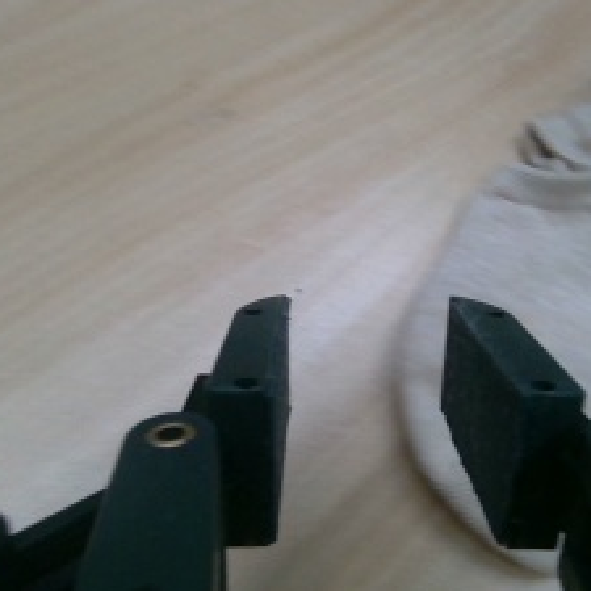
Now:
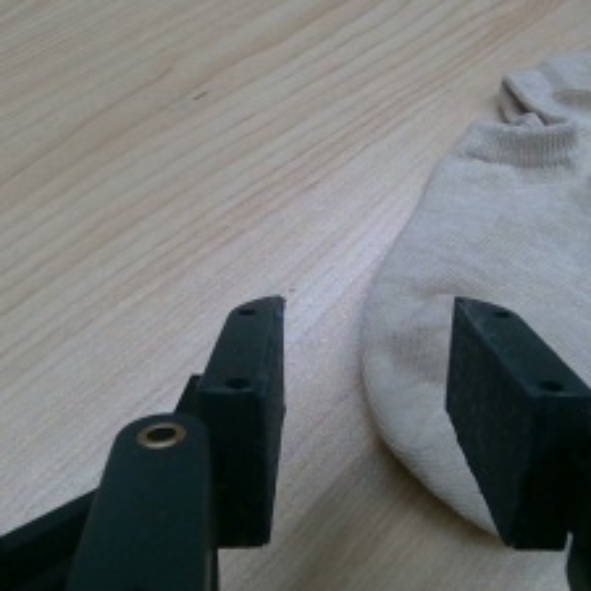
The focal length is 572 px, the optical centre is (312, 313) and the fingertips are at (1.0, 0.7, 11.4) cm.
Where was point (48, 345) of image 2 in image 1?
[64, 348]
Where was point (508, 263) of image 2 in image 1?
[535, 302]
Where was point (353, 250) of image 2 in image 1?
[371, 278]
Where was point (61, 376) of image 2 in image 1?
[77, 380]
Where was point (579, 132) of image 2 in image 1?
out of view
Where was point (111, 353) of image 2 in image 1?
[128, 360]
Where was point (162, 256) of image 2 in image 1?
[181, 268]
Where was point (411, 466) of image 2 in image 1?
[432, 483]
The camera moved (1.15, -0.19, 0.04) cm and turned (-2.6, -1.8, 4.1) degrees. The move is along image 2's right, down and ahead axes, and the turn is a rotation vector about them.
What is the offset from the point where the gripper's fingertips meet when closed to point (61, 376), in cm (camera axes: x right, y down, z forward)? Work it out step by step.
Same point in image 1: (77, 380)
Lens distortion: small
Without the rotation = (77, 380) rotated by (2.6, 1.8, -4.1) degrees = (103, 369)
Disparity in x = 103 - 61 = 42 px
Pixels from centre = 103 - 312 = -209 px
Depth = (focal length * move right - pixels from centre * move ahead) / disparity = (572 * 1.15 - (-209) * 0.04) / 42 = (657.8 - (-8.36)) / 42 = 666.16 / 42 = 15.9 cm
Right of the camera = (x - centre x) * depth / focal length = (61 - 312) * 15.9 / 572 = -7.0 cm
Down from the camera = (y - centre y) * depth / focal length = (376 - 313) * 15.9 / 572 = 1.8 cm
Offset = (right, down, depth) - fingertips = (-7.0, 1.8, 15.9) - (1.0, 0.7, 11.4) = (-8.0, 1.1, 4.5) cm
Would the fingertips close on that exact spot? no
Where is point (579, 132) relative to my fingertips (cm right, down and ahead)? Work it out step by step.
Same point in image 1: out of view, so can't triangulate
Depth by eye ≈ 18.4 cm
Right of the camera = (x - centre x) * depth / focal length = (579 - 312) * 18.4 / 572 = 8.6 cm
Down from the camera = (y - centre y) * depth / focal length = (132 - 313) * 18.4 / 572 = -5.8 cm
Offset = (right, down, depth) - fingertips = (8.6, -5.8, 18.4) - (1.0, 0.7, 11.4) = (7.6, -6.5, 7.0) cm
Would the fingertips close on that exact spot? no
